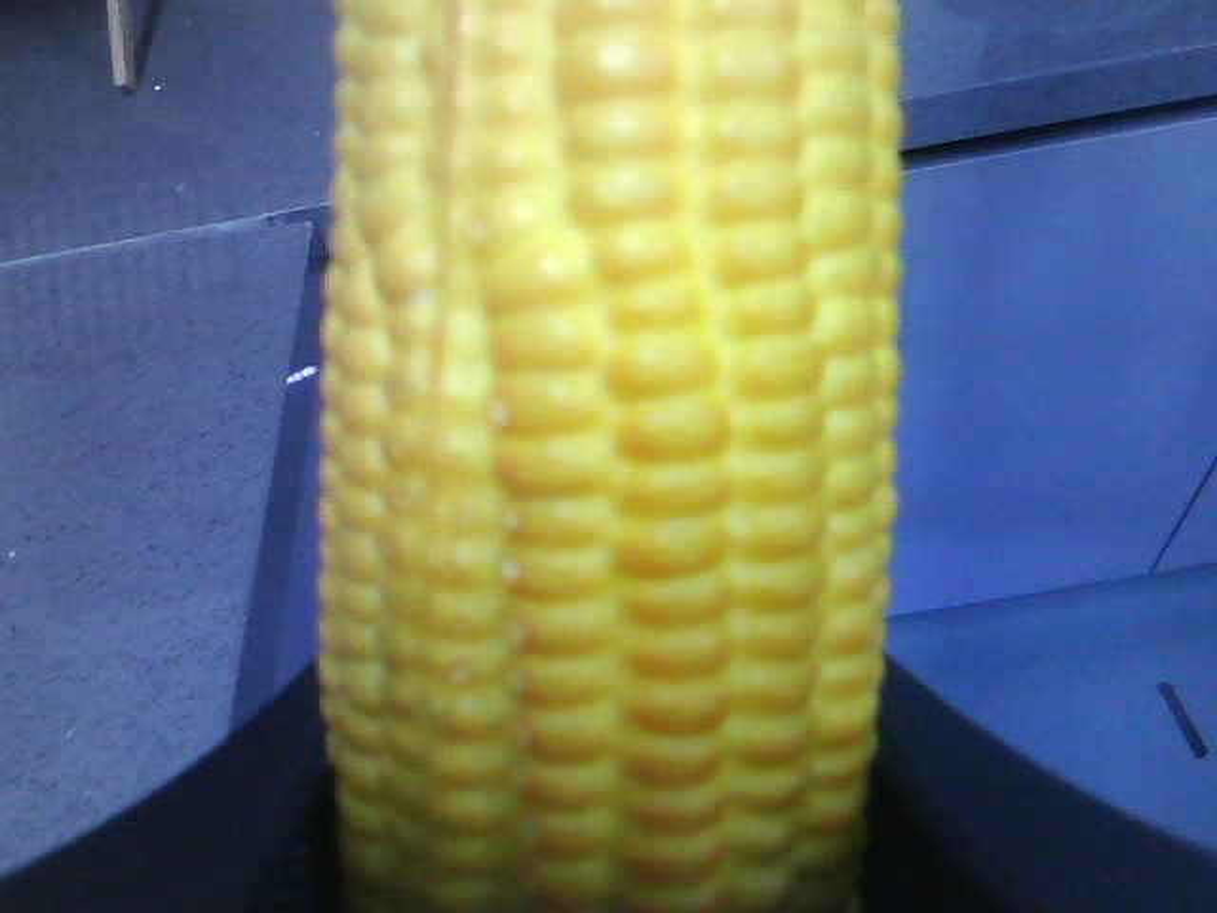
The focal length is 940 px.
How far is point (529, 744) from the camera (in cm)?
7.4
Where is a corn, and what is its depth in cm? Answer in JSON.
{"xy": [609, 495], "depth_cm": 7.2}
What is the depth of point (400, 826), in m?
0.079
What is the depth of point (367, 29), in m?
0.073
